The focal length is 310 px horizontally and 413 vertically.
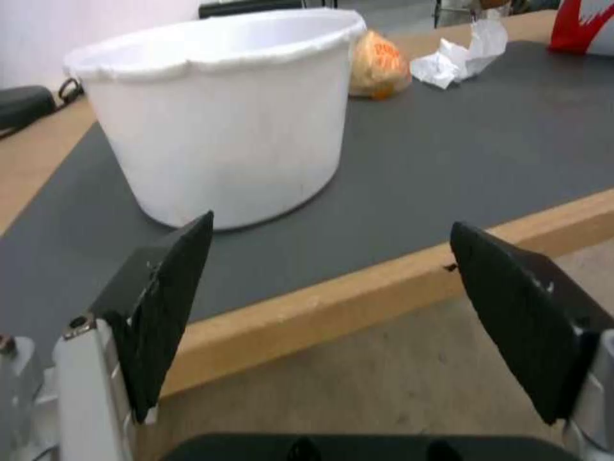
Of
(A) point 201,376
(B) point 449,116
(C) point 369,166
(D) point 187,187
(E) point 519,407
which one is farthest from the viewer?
(E) point 519,407

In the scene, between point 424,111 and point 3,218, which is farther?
point 424,111

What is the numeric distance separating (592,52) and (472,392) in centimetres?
76.1

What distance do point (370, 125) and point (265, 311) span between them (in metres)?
0.238

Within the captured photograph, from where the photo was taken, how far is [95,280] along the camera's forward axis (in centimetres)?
19.3

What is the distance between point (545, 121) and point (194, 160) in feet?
1.149

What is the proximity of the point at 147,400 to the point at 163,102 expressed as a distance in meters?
0.132

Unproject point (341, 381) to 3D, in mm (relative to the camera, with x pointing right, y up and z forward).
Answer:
(118, -371, 1032)

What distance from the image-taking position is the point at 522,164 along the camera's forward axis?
0.265 metres

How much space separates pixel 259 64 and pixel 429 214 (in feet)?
0.466

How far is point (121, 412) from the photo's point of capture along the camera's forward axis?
71 millimetres

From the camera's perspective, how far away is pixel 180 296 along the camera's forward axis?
10.0 centimetres

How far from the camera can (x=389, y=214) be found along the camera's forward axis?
0.754 feet

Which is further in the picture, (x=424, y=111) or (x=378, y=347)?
(x=378, y=347)

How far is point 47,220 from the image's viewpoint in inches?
9.86

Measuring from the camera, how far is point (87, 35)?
634mm

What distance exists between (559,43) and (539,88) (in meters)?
0.205

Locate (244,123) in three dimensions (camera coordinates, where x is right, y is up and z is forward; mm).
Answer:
(-36, 48, 181)

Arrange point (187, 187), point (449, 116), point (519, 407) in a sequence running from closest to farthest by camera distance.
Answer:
point (187, 187) < point (449, 116) < point (519, 407)

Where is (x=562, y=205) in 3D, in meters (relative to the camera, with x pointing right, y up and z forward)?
(0.184, 0.015, 0.221)

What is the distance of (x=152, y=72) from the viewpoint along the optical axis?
0.534 ft

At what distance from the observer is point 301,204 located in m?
0.246

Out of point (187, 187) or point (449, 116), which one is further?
point (449, 116)
